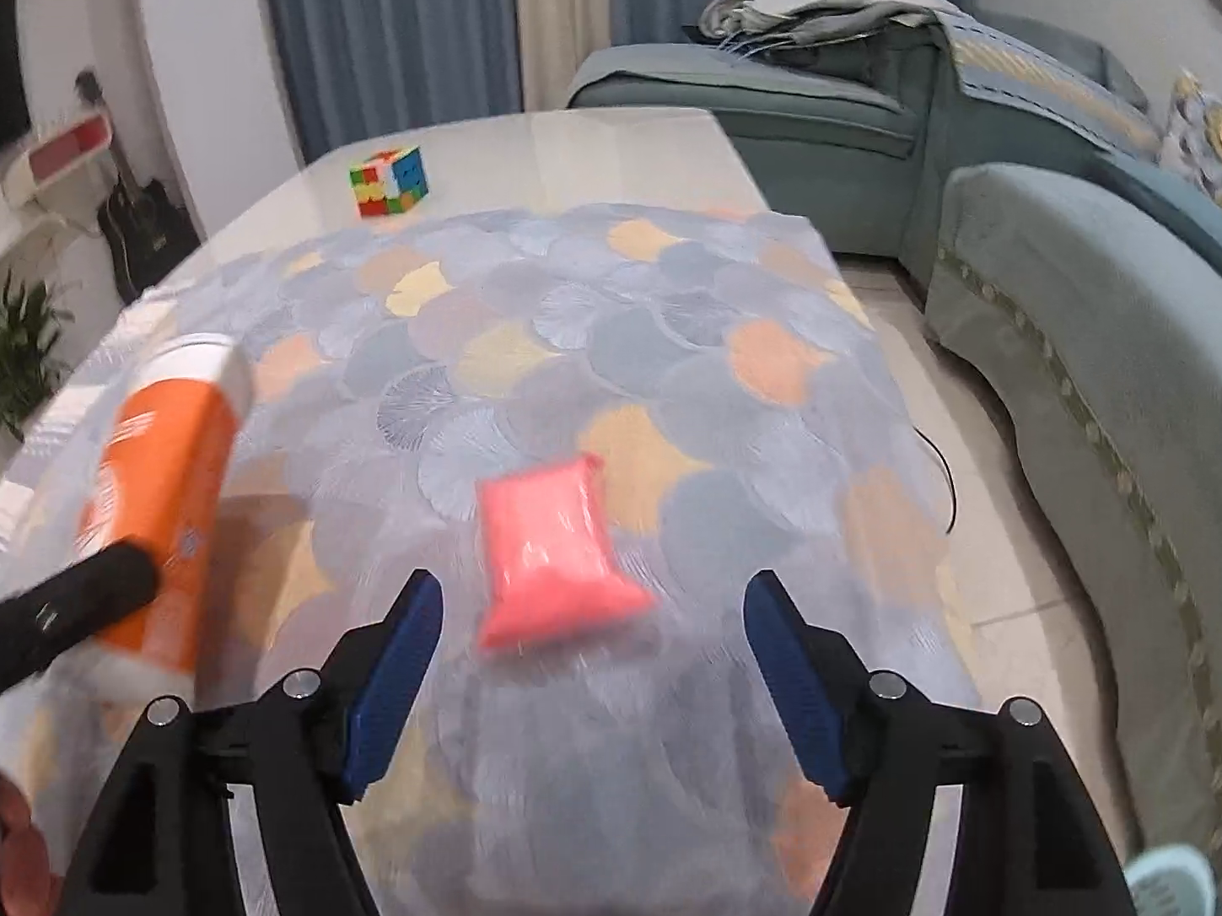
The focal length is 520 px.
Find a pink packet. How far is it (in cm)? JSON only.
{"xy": [553, 559], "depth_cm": 14.9}
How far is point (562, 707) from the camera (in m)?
0.137
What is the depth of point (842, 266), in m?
1.069
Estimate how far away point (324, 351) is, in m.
0.263
